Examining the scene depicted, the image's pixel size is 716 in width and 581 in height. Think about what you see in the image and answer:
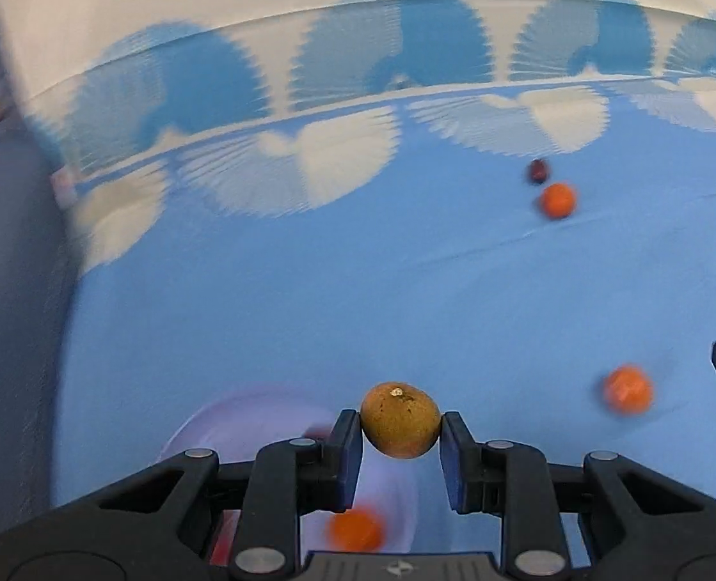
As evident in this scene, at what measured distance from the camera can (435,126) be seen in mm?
560

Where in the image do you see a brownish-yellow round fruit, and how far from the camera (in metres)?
(400,420), 0.140 metres

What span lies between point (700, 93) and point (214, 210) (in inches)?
28.99

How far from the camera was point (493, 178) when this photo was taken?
0.492m

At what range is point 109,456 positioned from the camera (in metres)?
0.350

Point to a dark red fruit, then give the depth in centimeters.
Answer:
(537, 171), 47.3 centimeters

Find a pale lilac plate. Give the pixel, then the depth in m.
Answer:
(238, 424), 0.350 m

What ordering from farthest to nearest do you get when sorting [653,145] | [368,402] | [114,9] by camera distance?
[653,145] > [114,9] > [368,402]

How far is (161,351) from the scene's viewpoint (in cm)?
41.8

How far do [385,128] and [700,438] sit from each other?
0.483 metres

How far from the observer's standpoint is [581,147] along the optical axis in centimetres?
50.8

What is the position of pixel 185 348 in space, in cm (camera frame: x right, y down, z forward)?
(-16.0, 5.2, 41.8)

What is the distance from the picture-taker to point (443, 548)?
0.278 m

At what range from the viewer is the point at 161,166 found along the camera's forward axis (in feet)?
1.827

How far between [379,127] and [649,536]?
1.860 ft

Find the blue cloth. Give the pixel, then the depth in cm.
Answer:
[354, 296], 42.6 cm

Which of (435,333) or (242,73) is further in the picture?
(242,73)

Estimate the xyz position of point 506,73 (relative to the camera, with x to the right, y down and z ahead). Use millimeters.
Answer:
(198, -303, 585)

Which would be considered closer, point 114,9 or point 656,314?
point 656,314

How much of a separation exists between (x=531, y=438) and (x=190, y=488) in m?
0.293

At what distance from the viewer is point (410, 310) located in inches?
16.02
